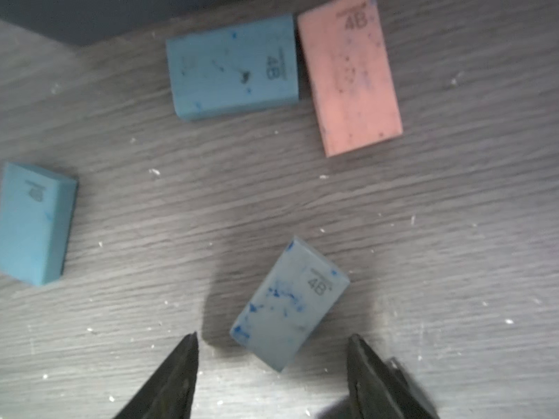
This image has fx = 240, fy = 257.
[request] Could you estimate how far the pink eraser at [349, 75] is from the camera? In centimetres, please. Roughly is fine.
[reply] 8 cm
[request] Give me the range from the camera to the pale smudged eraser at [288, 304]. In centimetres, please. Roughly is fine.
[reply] 9 cm
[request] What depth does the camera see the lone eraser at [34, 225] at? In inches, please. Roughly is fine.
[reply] 4 in
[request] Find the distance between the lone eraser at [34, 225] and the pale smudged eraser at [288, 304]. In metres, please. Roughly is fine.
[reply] 0.10 m
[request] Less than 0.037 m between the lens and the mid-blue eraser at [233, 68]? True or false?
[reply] false
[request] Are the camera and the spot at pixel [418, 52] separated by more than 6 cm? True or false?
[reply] true
